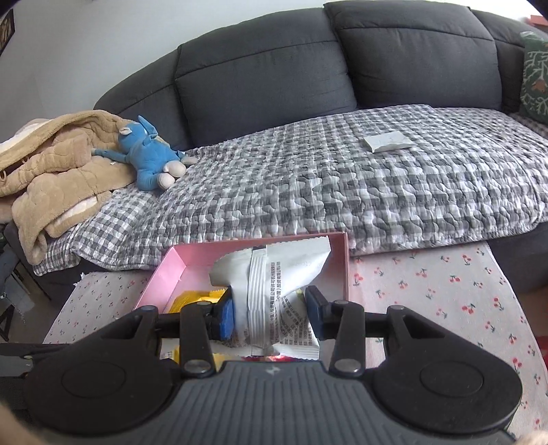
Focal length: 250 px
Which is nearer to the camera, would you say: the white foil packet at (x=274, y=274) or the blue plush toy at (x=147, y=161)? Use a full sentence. Of the white foil packet at (x=274, y=274) and the blue plush toy at (x=147, y=161), the lower depth value goes to the white foil packet.
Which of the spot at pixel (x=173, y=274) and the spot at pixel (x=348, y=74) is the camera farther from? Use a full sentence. Checking the spot at pixel (x=173, y=274) against the spot at pixel (x=348, y=74), the farther from the camera turns out to be the spot at pixel (x=348, y=74).
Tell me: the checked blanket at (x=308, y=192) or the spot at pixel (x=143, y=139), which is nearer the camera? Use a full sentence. When the checked blanket at (x=308, y=192) and the spot at pixel (x=143, y=139) are compared by distance to the camera, the closer is the checked blanket at (x=308, y=192).
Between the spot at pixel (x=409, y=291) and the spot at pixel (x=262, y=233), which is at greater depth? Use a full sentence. From the camera's viewpoint, the farther of the spot at pixel (x=409, y=291) and the spot at pixel (x=262, y=233) is the spot at pixel (x=262, y=233).
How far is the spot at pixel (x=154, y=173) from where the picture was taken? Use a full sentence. The distance between the camera and the spot at pixel (x=154, y=173) comes out to 26 in.
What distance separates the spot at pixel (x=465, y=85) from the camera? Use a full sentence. From where the picture was taken, the spot at pixel (x=465, y=85) is about 20 in away.
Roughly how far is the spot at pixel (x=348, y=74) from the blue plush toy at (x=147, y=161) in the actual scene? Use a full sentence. The distance from the spot at pixel (x=348, y=74) to the blue plush toy at (x=147, y=161) is 26 in.
